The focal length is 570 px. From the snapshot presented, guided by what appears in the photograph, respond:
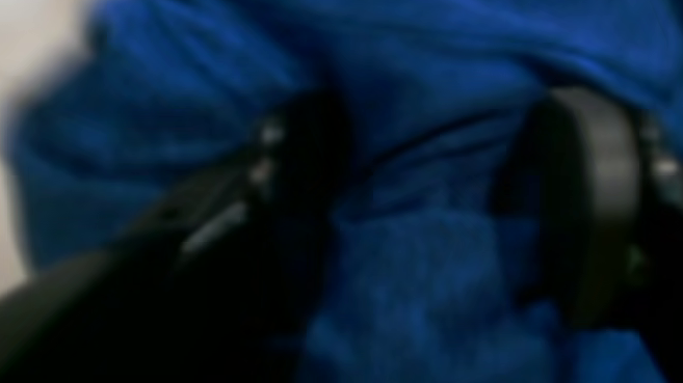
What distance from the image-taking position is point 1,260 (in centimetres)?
13.5

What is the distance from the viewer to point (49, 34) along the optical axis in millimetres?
138

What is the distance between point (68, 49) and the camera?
137 mm

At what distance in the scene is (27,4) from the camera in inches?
5.46
